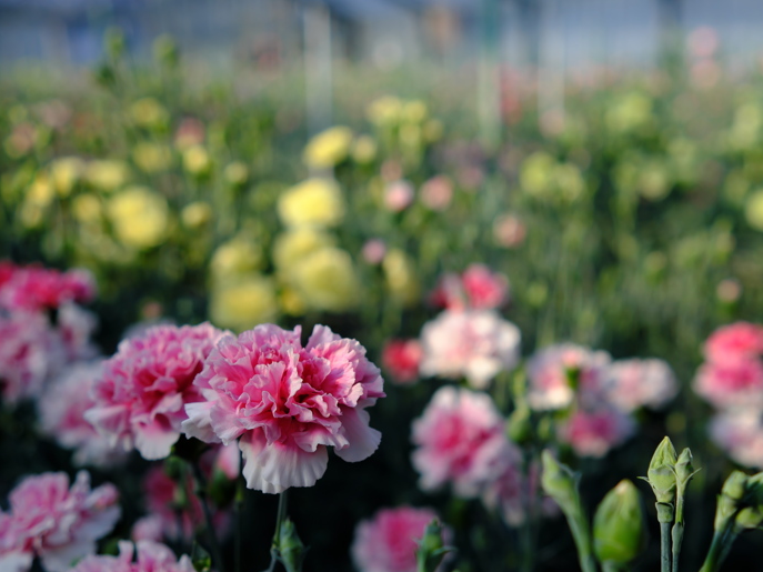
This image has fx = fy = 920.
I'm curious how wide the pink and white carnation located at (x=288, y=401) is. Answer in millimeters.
Roughly 72 millimeters.

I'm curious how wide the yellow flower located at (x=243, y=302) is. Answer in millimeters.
Roughly 62 millimeters.

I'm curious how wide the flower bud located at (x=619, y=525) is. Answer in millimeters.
Roughly 15 millimeters.

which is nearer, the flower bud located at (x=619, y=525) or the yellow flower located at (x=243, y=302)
That would be the flower bud.

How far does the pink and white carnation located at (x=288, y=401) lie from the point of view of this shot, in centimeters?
The depth is 33.4 centimeters.

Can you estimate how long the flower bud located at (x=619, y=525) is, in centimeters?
It measures roughly 2.5 centimeters.

